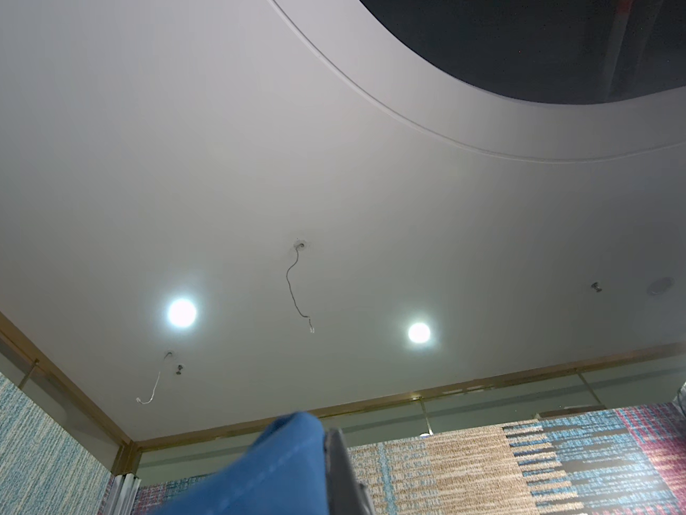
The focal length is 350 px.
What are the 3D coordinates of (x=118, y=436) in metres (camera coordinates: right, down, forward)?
(-1.646, 1.216, 2.535)

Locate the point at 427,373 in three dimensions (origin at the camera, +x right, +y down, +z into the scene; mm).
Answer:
(569, 740, 2502)

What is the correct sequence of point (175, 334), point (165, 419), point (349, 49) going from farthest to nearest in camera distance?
point (165, 419)
point (175, 334)
point (349, 49)

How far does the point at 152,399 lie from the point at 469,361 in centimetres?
216.0

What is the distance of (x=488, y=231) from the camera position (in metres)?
1.843

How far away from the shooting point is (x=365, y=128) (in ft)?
4.809

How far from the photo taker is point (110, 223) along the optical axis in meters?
1.578

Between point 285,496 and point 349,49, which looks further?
point 349,49

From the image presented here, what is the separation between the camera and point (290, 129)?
1431 millimetres

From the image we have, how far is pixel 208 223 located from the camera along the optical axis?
163.6cm

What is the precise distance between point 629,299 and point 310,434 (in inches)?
109.09

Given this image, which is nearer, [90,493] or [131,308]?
[90,493]

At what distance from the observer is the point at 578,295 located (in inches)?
85.98

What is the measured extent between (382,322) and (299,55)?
142.4 cm

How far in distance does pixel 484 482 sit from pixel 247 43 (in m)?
1.362

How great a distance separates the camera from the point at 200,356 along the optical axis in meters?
2.163

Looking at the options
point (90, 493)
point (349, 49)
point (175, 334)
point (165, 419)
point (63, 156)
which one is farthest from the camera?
point (165, 419)

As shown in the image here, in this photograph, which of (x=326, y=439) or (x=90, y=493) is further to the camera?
(x=90, y=493)

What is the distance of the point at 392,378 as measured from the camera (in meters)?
2.496

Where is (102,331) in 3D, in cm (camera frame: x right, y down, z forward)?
(-137.9, 39.6, 196.2)

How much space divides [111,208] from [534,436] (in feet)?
5.625

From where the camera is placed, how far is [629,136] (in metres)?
1.628

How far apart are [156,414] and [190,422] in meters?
0.237
